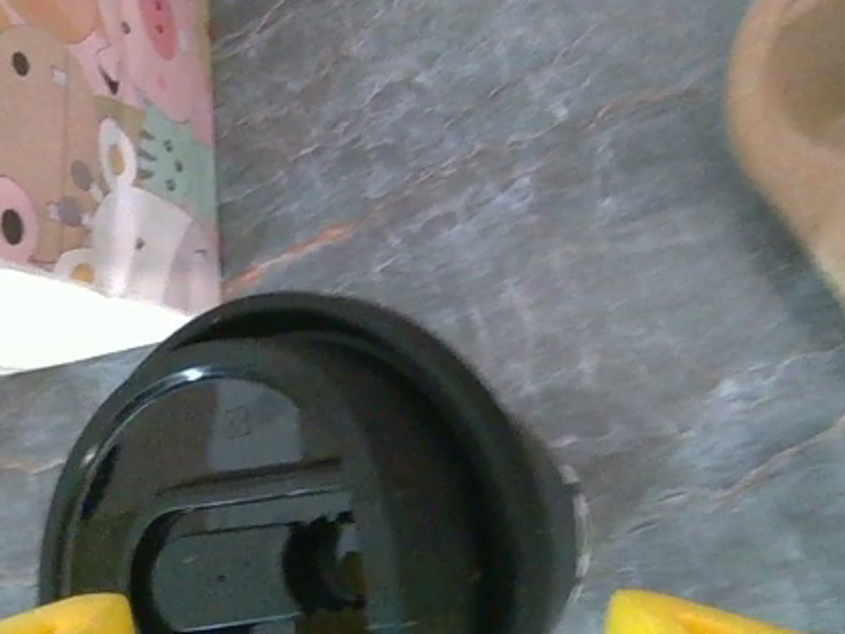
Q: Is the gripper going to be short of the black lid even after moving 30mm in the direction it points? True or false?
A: false
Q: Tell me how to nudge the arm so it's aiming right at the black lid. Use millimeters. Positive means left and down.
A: [+4, -3]
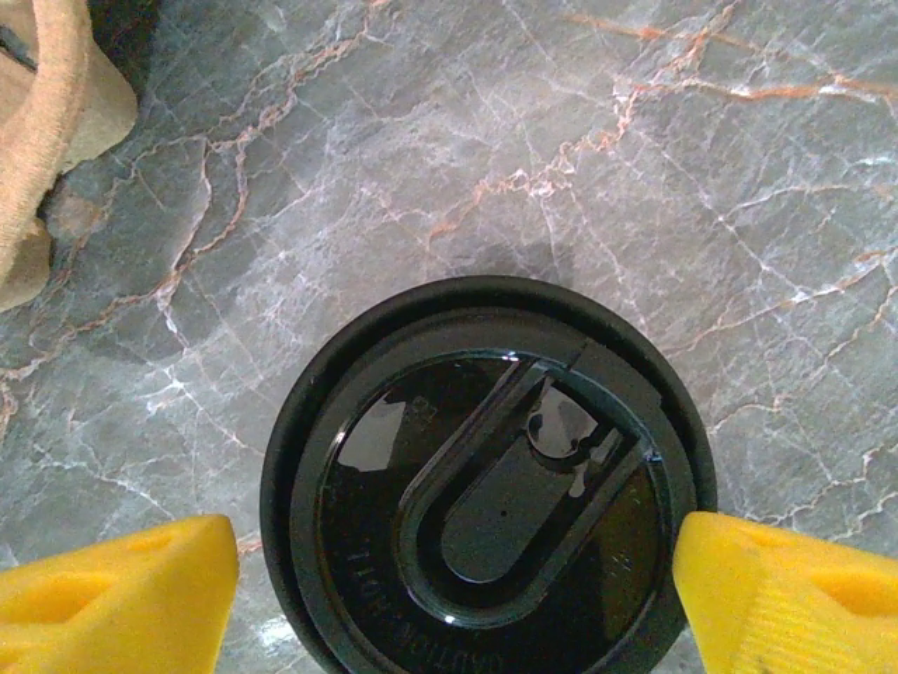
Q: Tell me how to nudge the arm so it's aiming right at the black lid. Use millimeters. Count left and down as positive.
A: [-6, -7]
